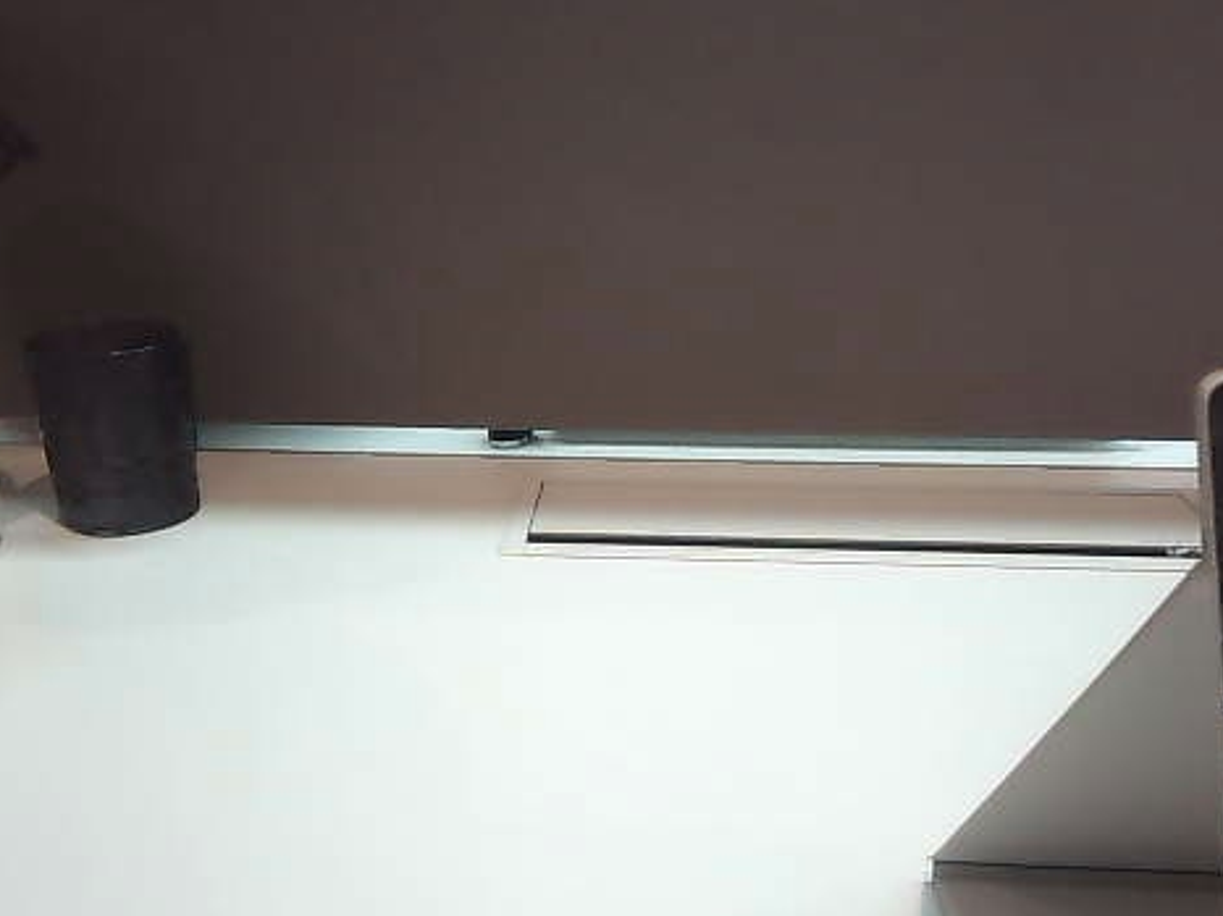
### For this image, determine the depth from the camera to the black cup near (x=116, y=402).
24.3in.

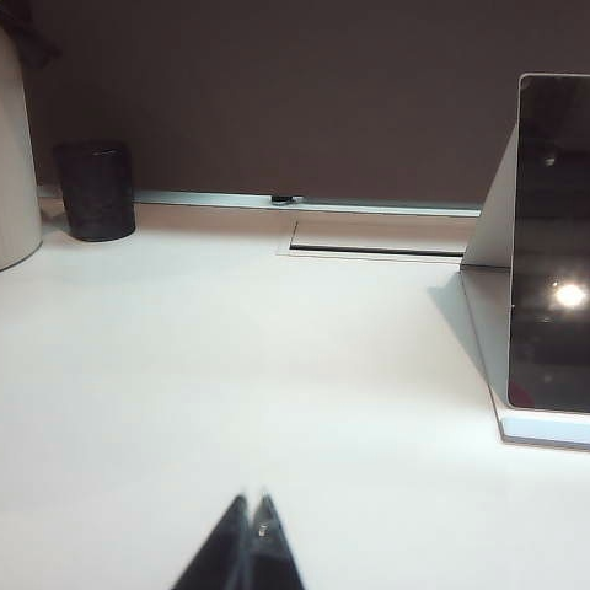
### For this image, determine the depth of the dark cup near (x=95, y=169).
23.8in.

